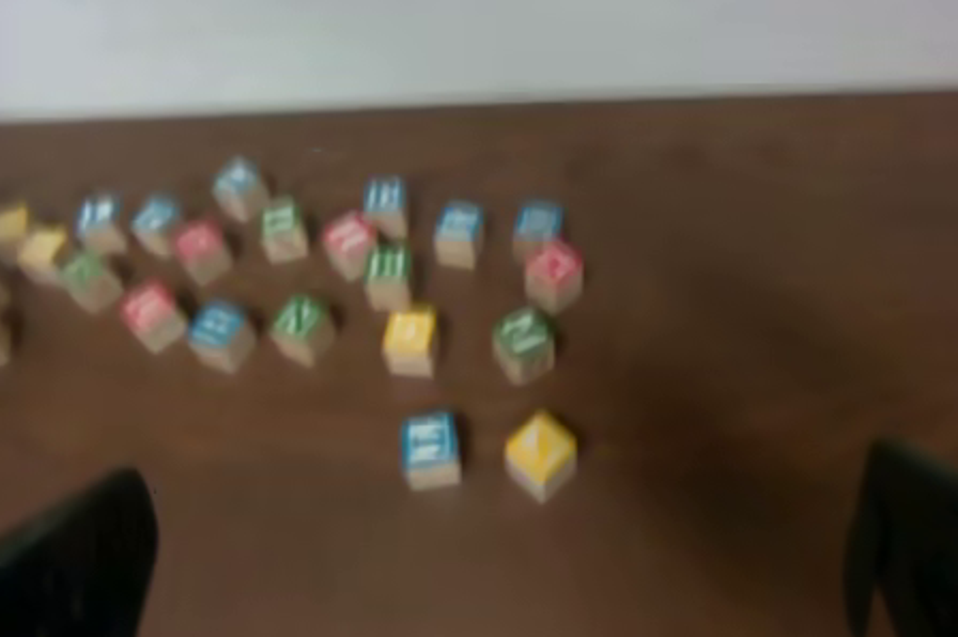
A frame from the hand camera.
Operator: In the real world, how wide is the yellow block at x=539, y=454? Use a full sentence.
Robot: The yellow block at x=539, y=454 has a width of 4cm.
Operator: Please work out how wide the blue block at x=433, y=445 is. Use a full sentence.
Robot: The blue block at x=433, y=445 is roughly 3cm across.
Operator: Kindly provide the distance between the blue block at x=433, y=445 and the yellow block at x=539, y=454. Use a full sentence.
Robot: As the crow flies, the blue block at x=433, y=445 to the yellow block at x=539, y=454 is 6cm.
